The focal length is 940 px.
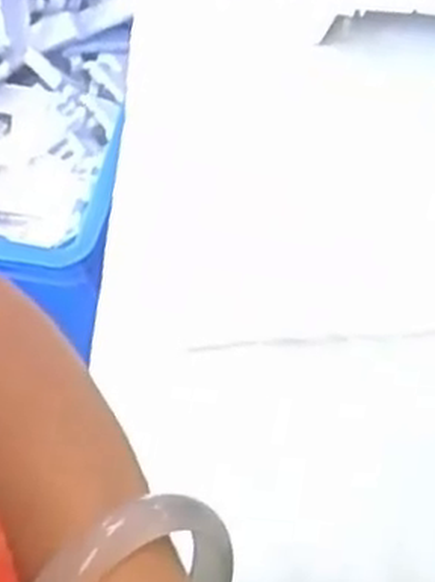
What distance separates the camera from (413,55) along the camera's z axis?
62.7 cm

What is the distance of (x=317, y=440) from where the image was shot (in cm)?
51.3

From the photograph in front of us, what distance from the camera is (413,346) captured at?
531 mm

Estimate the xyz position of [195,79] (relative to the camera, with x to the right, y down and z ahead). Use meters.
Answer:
(-0.014, -0.147, 0.674)

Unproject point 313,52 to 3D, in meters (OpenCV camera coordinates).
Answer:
(0.067, -0.162, 0.652)

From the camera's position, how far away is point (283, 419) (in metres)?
0.519

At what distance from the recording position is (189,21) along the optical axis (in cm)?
69.3

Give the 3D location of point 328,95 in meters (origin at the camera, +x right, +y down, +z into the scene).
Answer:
(0.075, -0.129, 0.634)

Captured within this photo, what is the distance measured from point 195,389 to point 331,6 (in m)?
0.288

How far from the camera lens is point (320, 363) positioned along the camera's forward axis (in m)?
0.529

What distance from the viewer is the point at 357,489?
0.503 metres

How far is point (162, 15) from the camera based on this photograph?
2.306ft

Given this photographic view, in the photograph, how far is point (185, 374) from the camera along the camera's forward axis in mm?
538
